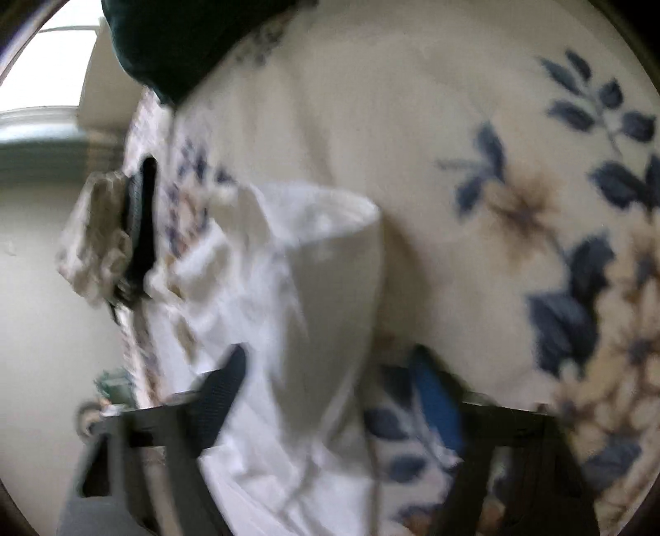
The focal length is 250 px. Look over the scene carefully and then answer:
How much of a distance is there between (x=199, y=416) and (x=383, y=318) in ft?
0.282

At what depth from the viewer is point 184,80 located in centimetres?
25.3

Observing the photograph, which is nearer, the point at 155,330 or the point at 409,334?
the point at 409,334

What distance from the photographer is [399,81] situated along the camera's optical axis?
101 mm

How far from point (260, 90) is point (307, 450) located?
26.7 centimetres

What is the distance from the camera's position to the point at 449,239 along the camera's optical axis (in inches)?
3.74

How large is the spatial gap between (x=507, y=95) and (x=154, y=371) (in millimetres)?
601

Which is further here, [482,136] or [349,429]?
[349,429]

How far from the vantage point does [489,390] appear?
0.083 metres

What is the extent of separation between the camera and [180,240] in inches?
10.38

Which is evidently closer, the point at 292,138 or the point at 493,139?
the point at 493,139

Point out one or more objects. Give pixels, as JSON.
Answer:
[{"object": "white shirt", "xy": [297, 313]}, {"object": "dark cushion", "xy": [185, 41]}, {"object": "crumpled cloth", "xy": [94, 235]}]

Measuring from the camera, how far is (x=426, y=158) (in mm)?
98

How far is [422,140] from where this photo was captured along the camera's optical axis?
99 millimetres

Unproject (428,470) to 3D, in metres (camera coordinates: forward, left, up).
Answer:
(0.096, -0.053, -0.104)

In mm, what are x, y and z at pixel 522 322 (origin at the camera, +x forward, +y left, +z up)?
(77, -76, -19)

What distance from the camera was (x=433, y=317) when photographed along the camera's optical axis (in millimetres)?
99
